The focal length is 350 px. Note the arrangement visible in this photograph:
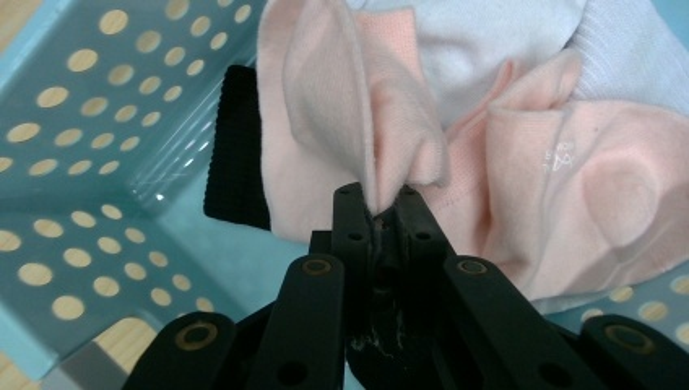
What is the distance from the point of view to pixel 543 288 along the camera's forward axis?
144mm

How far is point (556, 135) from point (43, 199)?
18.1cm

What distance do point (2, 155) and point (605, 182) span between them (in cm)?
21.5

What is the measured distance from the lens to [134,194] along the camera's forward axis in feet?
0.576

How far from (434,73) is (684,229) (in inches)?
4.64

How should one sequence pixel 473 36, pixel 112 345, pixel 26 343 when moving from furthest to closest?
pixel 112 345 > pixel 473 36 > pixel 26 343

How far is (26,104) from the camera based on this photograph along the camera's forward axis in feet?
0.336

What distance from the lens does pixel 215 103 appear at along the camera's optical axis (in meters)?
0.169

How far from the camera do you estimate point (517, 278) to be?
11.6 cm

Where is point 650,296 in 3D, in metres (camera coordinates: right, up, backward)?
(0.119, -0.039, -0.136)

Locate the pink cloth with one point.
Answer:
[520,163]

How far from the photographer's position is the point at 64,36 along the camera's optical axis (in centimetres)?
9.5

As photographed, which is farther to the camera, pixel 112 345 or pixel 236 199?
pixel 112 345

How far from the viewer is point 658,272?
0.459 feet

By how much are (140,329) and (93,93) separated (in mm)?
132

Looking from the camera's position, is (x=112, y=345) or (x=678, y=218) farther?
(x=112, y=345)

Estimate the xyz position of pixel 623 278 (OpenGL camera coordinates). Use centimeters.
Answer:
(11.4, -3.4, -14.4)

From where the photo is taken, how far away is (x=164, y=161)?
6.85 inches
